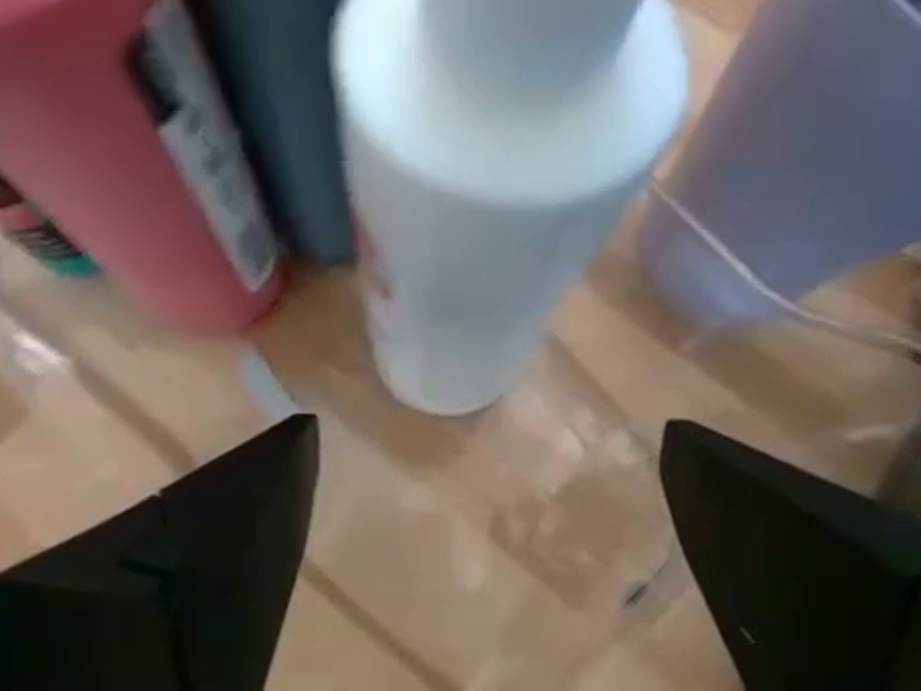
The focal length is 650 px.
Input: If you scanned the image starting at its right edge, which would you reach last, the white bottle at x=507, y=67 or the pink-red bottle at x=53, y=51?
Output: The pink-red bottle
Input: Seen from the camera, does reaching the pink-red bottle at x=53, y=51 from its right put the hand between the white bottle at x=507, y=67 and the pink-red bottle at x=53, y=51?
Output: Yes
